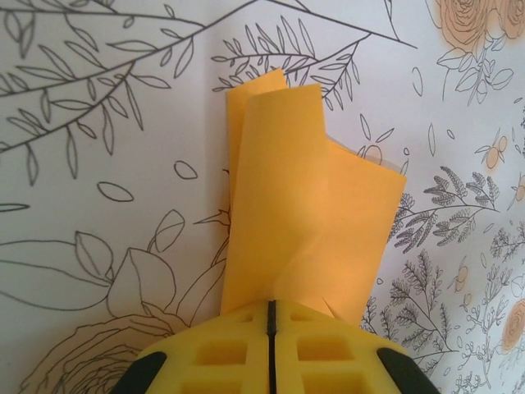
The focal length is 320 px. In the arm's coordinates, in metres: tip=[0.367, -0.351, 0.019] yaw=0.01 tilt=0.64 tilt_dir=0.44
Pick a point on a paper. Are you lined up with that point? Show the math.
Paper: pixel (316, 205)
Going straight down, the gripper lands at: (267, 311)
Offset right in the image: about 0.009 m
Offset up in the image: about 0.033 m
Image right, in the arm's axes = (cos(yaw), sin(yaw)) = (cos(0.01), sin(0.01)) = (1.000, 0.010)
Image up, in the arm's axes = (-sin(yaw), cos(yaw)) = (-0.010, 1.000)
Move = offset right * image right + offset up * image up = 0.009 * (1.000, 0.010) + 0.033 * (-0.010, 1.000) = (0.009, 0.033) m
New position = tip + move = (0.367, -0.351) + (0.009, 0.033) = (0.376, -0.318) m
Distance to move = sqrt(0.009^2 + 0.033^2) = 0.034 m
Lined up (within 0.02 m)? 0.034 >= 0.02, so no
